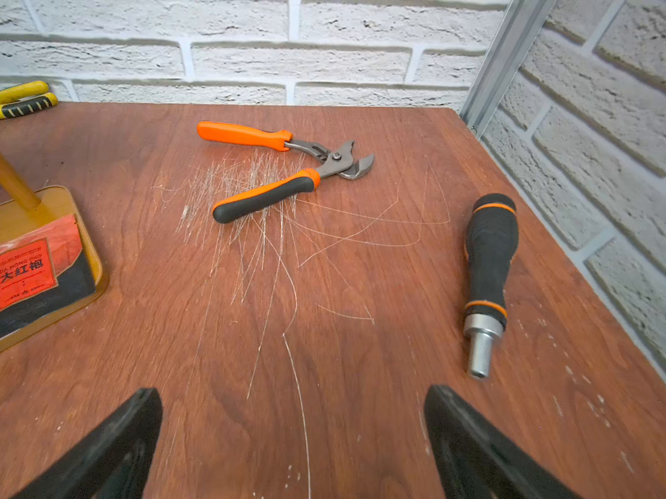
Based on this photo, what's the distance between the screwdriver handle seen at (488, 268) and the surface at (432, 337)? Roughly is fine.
6 cm.
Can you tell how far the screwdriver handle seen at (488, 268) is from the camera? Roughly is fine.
22 cm.
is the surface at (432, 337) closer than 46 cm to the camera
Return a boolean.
True
